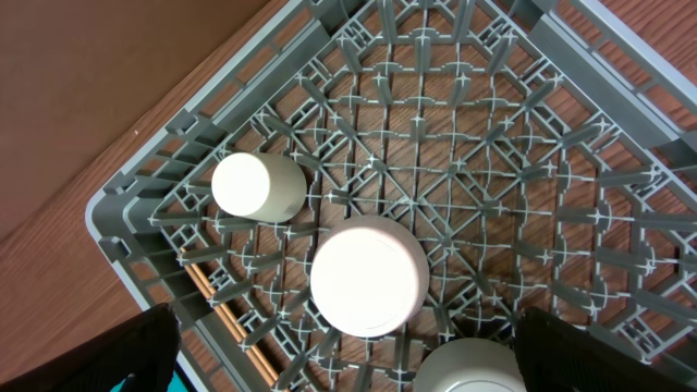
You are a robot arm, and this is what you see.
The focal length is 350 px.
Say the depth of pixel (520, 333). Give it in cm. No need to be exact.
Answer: 9
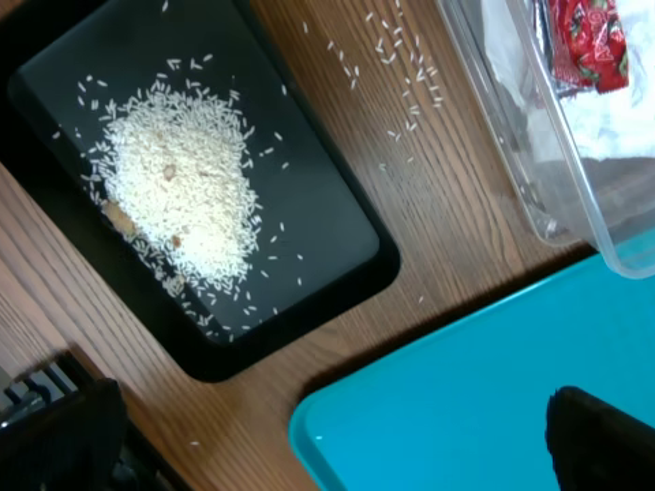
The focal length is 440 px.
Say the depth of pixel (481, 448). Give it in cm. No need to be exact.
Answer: 41
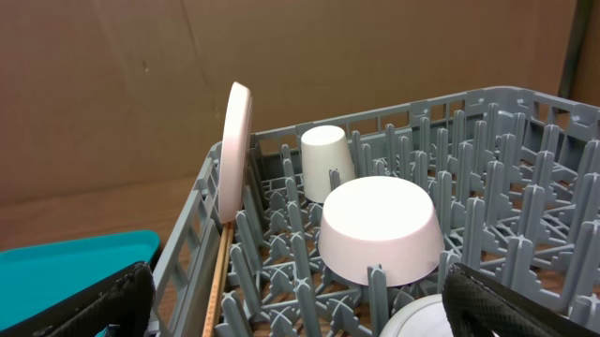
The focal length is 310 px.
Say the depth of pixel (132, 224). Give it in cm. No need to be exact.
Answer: 51
